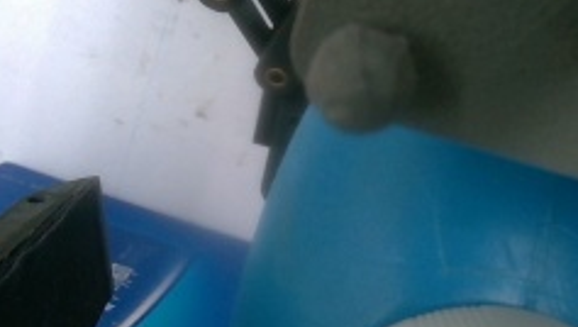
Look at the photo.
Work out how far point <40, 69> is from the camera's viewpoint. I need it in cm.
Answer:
It's 36.3 cm away.
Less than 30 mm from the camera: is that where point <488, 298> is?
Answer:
no
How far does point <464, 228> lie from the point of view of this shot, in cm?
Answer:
Around 6.2 cm.
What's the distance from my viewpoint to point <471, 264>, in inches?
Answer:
I'd estimate 2.4 in.
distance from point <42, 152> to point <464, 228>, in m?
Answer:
That's roughly 0.372 m.
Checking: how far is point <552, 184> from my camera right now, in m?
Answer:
Roughly 0.063 m.
